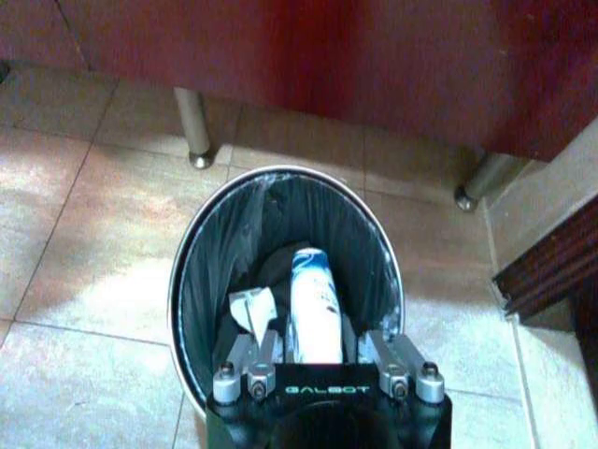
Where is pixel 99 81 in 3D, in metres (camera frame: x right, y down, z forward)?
(-0.497, -0.277, 0.742)

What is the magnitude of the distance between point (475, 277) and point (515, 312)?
0.086m

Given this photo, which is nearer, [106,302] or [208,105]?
[106,302]

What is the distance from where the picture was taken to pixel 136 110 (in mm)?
723

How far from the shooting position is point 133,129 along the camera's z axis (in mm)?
703

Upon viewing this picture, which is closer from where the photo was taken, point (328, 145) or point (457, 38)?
point (457, 38)

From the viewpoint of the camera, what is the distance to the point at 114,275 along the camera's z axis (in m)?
0.580

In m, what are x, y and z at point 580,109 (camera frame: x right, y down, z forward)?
(0.414, -0.136, 0.449)

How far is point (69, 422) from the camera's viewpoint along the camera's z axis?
487 mm

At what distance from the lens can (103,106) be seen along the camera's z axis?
71.7cm

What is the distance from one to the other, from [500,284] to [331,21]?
52.3cm

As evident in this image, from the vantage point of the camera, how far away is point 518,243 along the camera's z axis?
605mm

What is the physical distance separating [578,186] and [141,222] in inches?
30.84

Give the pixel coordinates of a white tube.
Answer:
(313, 305)

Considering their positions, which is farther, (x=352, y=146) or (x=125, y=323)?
(x=352, y=146)

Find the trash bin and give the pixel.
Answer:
(201, 270)

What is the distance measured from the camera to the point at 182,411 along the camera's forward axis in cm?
51.0

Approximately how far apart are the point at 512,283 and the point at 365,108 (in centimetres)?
39.9

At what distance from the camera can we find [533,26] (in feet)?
1.227
